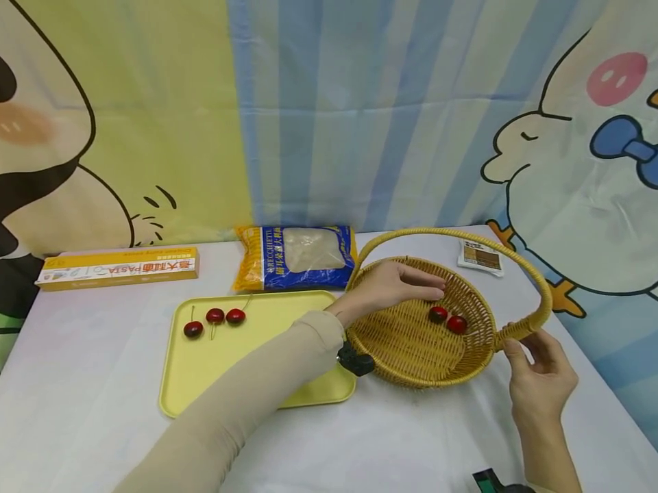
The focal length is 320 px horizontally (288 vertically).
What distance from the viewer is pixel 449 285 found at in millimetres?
632

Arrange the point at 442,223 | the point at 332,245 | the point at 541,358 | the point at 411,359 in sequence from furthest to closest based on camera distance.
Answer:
1. the point at 442,223
2. the point at 332,245
3. the point at 411,359
4. the point at 541,358

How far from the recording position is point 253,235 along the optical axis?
0.661m

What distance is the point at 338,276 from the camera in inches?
25.00

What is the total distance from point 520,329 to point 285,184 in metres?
0.457

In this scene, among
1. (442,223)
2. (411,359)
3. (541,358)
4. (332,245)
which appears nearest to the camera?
(541,358)

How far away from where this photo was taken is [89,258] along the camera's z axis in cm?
58.5

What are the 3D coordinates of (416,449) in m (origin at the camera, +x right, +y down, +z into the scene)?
(0.127, 0.331, 0.481)

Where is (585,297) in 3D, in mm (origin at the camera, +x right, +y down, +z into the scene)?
(501, 110, 669)

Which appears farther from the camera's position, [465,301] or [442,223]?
[442,223]

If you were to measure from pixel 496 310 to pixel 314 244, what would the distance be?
0.431 meters

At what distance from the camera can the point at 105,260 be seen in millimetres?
592

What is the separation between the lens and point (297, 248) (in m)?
0.662

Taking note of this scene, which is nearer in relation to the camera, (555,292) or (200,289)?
(200,289)

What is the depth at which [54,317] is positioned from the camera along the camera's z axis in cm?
54.1

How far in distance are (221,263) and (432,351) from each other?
1.474 feet

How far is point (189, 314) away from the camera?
1.872ft

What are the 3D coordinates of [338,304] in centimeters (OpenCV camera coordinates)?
(1.1, 8.6, 42.7)

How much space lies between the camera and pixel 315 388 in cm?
51.2

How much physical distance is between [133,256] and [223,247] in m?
0.177

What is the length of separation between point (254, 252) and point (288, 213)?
0.392ft

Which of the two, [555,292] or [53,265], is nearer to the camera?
[53,265]

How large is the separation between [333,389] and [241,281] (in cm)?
26.1
